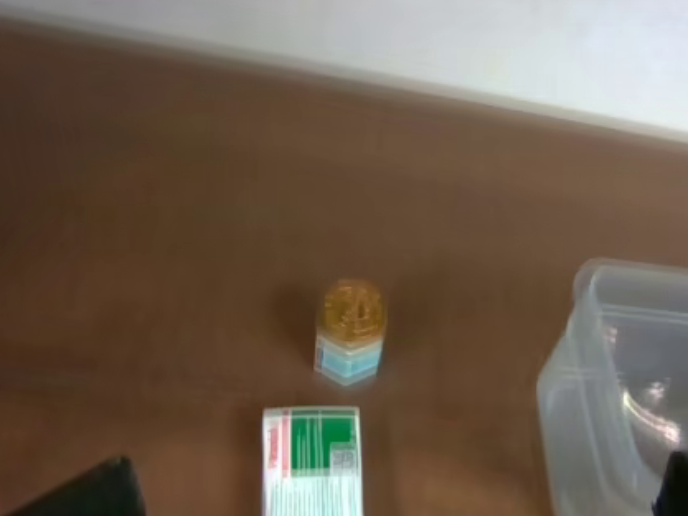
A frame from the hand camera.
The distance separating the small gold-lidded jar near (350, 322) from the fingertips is 20.9 centimeters.
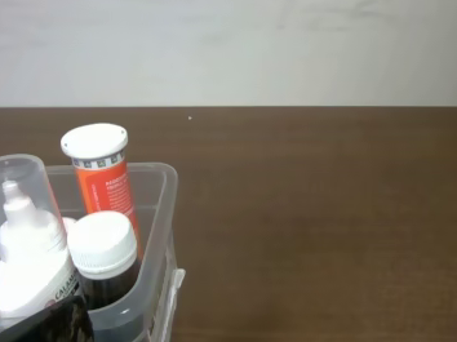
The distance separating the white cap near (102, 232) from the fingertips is 14.3 centimeters.
